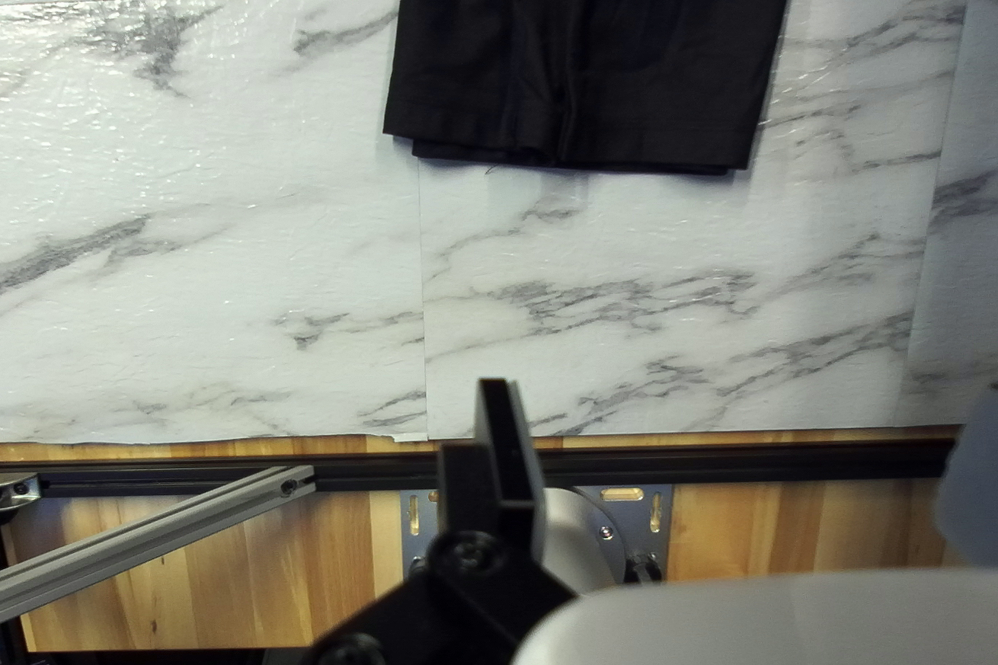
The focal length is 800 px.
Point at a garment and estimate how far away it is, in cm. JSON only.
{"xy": [558, 72], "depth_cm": 44.8}
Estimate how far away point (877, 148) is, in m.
0.470
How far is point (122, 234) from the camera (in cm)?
49.9
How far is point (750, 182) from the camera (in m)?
0.479
